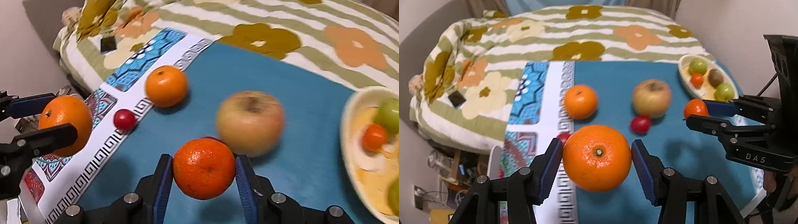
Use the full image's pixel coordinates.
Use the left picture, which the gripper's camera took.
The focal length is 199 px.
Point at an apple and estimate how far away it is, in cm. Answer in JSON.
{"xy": [250, 124], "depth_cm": 17.9}
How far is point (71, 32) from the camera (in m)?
0.882
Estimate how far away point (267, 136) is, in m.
0.178
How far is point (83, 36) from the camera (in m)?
0.847
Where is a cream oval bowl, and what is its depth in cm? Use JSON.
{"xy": [346, 136], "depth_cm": 17.7}
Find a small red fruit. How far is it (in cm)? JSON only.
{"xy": [124, 119], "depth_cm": 25.4}
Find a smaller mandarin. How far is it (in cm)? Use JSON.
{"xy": [204, 168], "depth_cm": 10.9}
